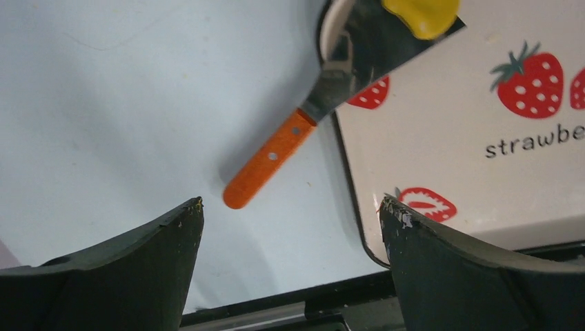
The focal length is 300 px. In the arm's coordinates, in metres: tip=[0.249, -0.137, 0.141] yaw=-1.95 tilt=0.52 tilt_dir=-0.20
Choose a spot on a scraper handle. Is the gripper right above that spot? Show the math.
Scraper handle: pixel (281, 146)
Where the gripper would land: (306, 142)
Gap right in the picture ≈ -0.022 m
Gap up in the picture ≈ -0.002 m
Picture right, in the arm's axes = (cos(yaw), sin(yaw)) = (cos(-1.95), sin(-1.95)) = (-0.370, -0.929)
Picture up, in the arm's axes = (-sin(yaw), cos(yaw)) = (0.929, -0.370)
Move = gap right × picture right + gap up × picture up = -0.022 × (-0.370, -0.929) + (-0.002) × (0.929, -0.370) = (0.006, 0.021) m
Target = tip + move = (0.249, -0.137) + (0.006, 0.021) = (0.255, -0.116) m
Distance to move = √(0.006² + 0.021²) = 0.022 m
Lined up (within 0.02 m)? 0.022 ≥ 0.02, so no
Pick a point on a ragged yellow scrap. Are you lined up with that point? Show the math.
Ragged yellow scrap: pixel (429, 15)
Where the gripper would land: (306, 142)
Gap right in the picture ≈ 0.086 m
Gap up in the picture ≈ 0.096 m
Picture right, in the arm's axes = (cos(yaw), sin(yaw)) = (cos(-1.95), sin(-1.95)) = (-0.370, -0.929)
Picture up, in the arm's axes = (-sin(yaw), cos(yaw)) = (0.929, -0.370)
Move = gap right × picture right + gap up × picture up = 0.086 × (-0.370, -0.929) + 0.096 × (0.929, -0.370) = (0.057, -0.115) m
Target = tip + move = (0.249, -0.137) + (0.057, -0.115) = (0.306, -0.252) m
Distance to move = √(0.057² + (-0.115)²) = 0.128 m
Lined up (within 0.02 m)? 0.128 ≥ 0.02, so no
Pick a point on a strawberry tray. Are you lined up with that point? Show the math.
Strawberry tray: pixel (465, 146)
Where the gripper would land: (306, 142)
Gap right in the picture ≈ 0.139 m
Gap up in the picture ≈ -0.005 m
Picture right, in the arm's axes = (cos(yaw), sin(yaw)) = (cos(-1.95), sin(-1.95)) = (-0.370, -0.929)
Picture up, in the arm's axes = (-sin(yaw), cos(yaw)) = (0.929, -0.370)
Move = gap right × picture right + gap up × picture up = 0.139 × (-0.370, -0.929) + (-0.005) × (0.929, -0.370) = (-0.056, -0.127) m
Target = tip + move = (0.249, -0.137) + (-0.056, -0.127) = (0.193, -0.264) m
Distance to move = √((-0.056)² + (-0.127)²) = 0.139 m
Lined up (within 0.02 m)? 0.139 ≥ 0.02, so no
